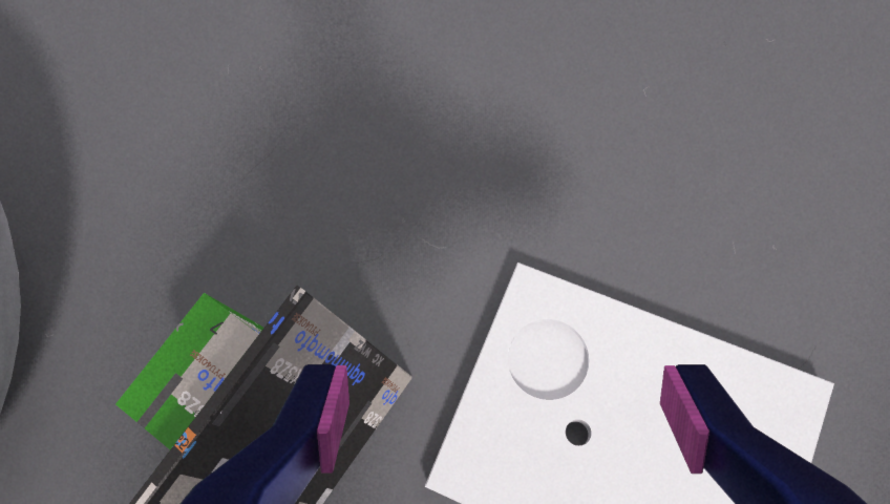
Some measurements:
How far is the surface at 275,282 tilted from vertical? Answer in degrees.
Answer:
90 deg
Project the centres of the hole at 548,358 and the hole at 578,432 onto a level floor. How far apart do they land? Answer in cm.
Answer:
2.8 centimeters
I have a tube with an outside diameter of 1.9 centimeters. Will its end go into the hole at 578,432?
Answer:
no
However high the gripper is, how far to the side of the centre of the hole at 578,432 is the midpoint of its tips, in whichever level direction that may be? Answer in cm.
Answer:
2.6 centimeters
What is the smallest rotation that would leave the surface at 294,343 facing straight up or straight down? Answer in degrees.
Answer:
77 deg
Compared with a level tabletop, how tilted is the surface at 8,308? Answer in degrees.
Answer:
71 deg
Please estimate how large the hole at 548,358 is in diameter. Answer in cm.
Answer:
3.0 centimeters
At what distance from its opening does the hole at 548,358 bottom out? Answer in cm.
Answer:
0.5 centimeters
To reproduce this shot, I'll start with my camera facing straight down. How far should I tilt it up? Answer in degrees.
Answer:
18 deg
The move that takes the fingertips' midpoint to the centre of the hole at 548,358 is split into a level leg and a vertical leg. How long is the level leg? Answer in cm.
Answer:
2.6 centimeters
